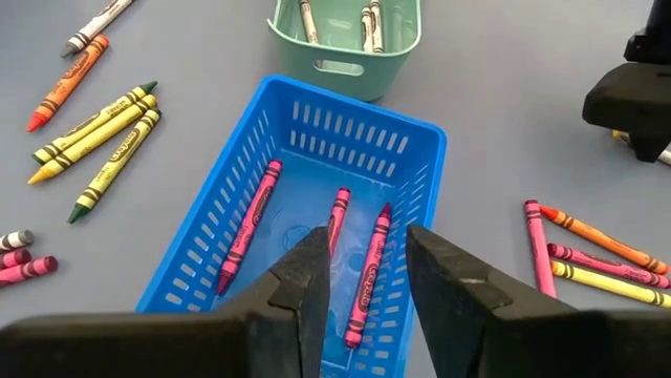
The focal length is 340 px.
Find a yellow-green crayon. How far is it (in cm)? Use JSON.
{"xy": [106, 131], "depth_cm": 22.6}
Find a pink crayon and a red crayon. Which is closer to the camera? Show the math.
Pink crayon: at (268, 180), depth ≈ 22.1 cm
Red crayon: at (43, 267), depth ≈ 18.5 cm
Depths: 18.5 < 22.1
Closer to the camera: red crayon
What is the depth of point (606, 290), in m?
0.223
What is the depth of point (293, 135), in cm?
23.0
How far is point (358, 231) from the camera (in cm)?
22.1
